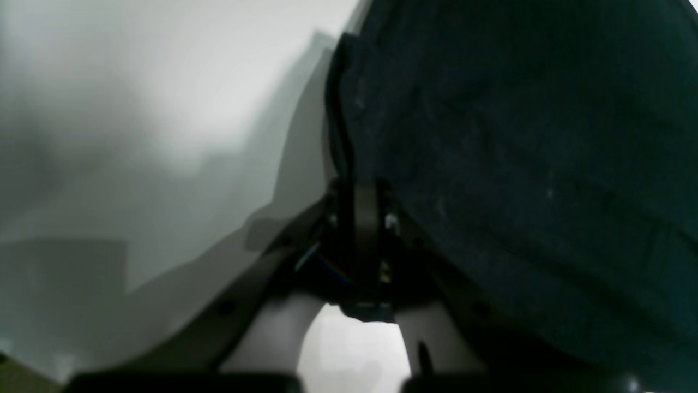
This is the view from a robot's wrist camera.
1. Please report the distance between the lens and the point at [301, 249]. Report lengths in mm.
82 millimeters
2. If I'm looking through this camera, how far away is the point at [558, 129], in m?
0.156 meters
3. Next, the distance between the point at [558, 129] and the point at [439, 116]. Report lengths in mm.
71 millimeters
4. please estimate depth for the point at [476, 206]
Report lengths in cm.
14.3 centimeters
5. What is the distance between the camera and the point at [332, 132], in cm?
12.8 centimeters
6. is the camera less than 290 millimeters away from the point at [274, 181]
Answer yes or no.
yes
